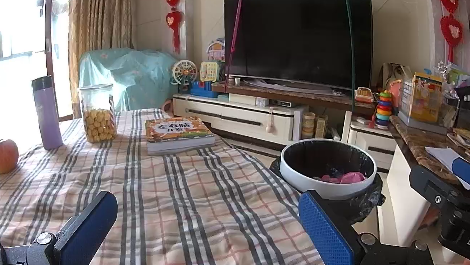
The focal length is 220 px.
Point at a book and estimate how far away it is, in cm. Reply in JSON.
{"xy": [173, 134], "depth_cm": 52.9}
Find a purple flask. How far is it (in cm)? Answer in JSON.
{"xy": [43, 89], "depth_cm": 46.5}
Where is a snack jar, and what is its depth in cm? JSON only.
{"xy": [97, 105], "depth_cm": 53.6}
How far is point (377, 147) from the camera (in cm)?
109.2
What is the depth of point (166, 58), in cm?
213.6
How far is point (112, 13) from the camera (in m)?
2.394
